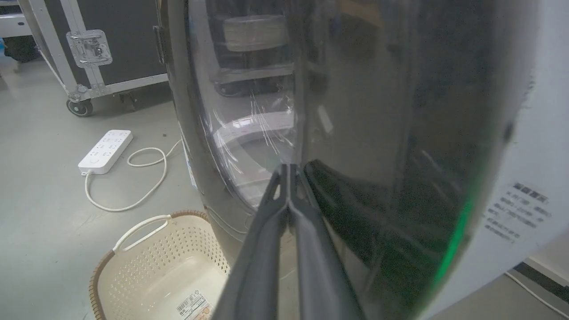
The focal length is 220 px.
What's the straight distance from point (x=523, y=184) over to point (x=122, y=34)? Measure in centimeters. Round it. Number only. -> 119
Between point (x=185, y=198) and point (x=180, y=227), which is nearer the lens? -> point (x=180, y=227)
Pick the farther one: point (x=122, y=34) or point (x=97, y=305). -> point (x=122, y=34)
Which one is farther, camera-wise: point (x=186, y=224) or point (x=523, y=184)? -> point (x=186, y=224)
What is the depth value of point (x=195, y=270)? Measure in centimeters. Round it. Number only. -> 53
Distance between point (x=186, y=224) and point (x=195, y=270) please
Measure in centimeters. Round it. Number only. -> 13
